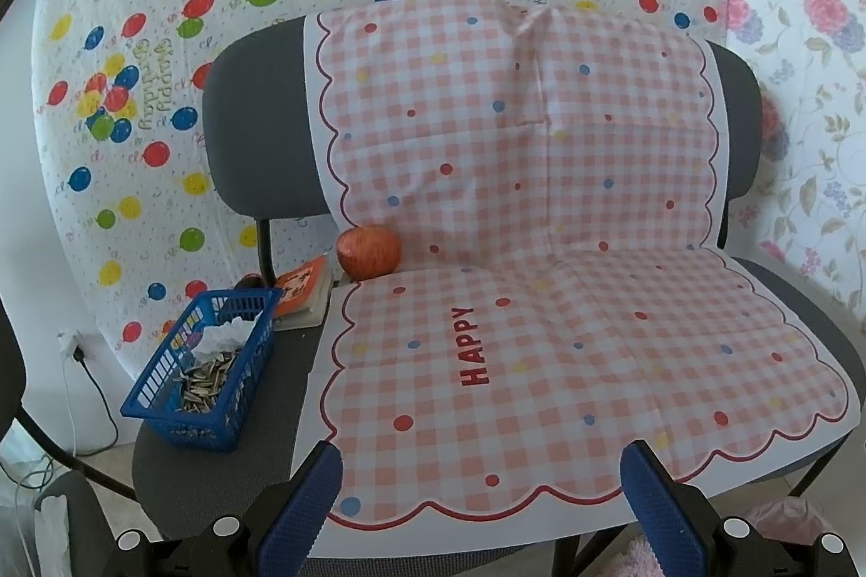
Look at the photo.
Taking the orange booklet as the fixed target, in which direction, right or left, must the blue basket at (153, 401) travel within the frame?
right

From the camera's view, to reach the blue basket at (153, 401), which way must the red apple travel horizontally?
left

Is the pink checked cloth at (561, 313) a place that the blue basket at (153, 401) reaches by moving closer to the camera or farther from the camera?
farther

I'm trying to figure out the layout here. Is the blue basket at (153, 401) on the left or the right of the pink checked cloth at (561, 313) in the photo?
left

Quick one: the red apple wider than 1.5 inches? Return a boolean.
true

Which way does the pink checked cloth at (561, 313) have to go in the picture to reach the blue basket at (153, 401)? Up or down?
down

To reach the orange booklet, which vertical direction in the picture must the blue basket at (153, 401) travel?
up

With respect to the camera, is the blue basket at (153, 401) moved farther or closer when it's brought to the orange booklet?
farther

